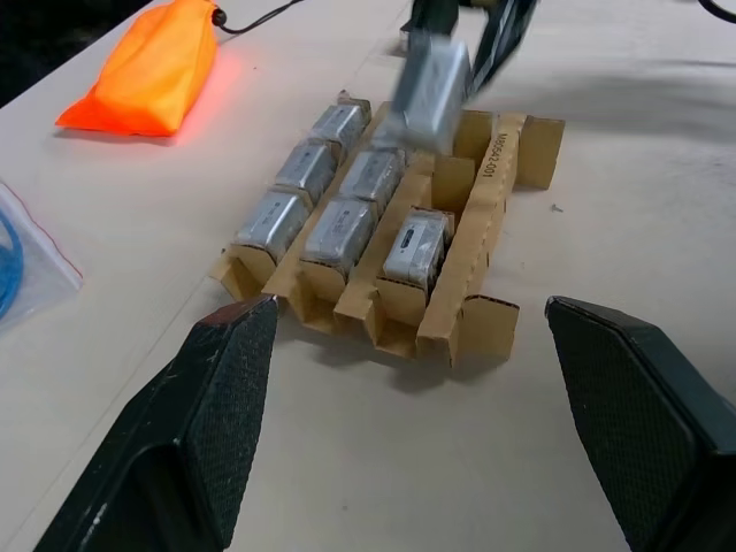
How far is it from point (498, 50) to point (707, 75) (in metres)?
0.277

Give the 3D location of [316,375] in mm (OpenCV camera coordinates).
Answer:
(-28, 51, 248)

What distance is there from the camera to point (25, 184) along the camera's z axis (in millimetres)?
409

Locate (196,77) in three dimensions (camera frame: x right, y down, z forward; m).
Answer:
(-0.170, -0.202, 0.447)

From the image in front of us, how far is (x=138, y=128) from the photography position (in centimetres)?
42.5

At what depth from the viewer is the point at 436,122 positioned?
0.581 feet

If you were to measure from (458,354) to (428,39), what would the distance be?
15.1 cm

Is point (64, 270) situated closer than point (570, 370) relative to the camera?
No

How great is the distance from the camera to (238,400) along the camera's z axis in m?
0.077

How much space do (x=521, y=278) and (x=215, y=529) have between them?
0.231m

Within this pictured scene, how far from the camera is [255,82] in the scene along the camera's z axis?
18.25 inches

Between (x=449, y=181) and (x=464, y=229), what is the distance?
4.5cm

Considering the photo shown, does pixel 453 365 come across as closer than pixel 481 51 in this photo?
No

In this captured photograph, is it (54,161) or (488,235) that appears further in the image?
(54,161)

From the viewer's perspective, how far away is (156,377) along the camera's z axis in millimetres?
68

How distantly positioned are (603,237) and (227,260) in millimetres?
223

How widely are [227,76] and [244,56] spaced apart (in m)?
0.040

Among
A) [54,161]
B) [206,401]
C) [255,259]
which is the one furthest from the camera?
[54,161]

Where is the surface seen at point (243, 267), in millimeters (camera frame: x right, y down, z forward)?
(-72, -8, 262)

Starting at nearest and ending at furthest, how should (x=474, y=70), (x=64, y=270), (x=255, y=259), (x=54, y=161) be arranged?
(x=474, y=70), (x=255, y=259), (x=64, y=270), (x=54, y=161)

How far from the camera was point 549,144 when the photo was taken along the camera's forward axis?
0.926ft

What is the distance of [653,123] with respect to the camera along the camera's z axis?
1.087 feet

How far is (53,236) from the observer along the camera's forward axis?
358 millimetres
